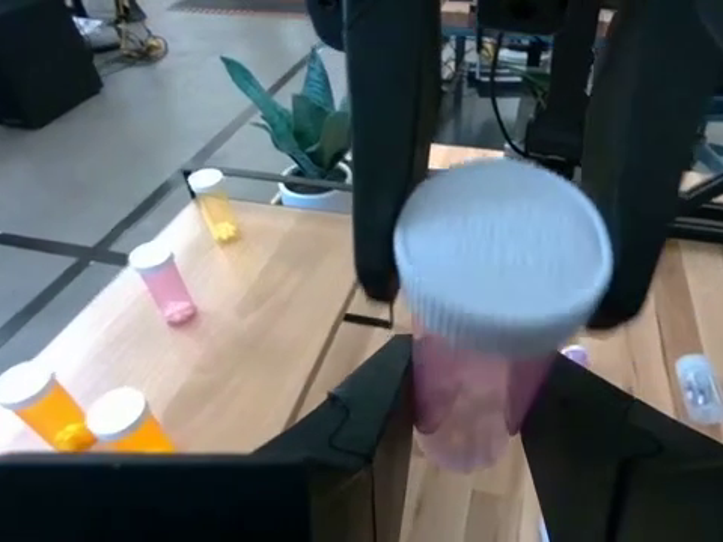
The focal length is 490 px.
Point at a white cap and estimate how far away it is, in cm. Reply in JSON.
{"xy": [503, 247], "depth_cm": 6.7}
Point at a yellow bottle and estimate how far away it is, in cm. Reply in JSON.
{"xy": [205, 181], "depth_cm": 40.6}
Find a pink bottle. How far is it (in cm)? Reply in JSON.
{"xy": [151, 256], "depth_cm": 33.0}
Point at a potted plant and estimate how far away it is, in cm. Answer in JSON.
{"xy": [309, 130], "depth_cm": 56.8}
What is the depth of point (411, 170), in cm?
7.1
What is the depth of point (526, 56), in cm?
273.4
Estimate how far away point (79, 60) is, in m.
2.889
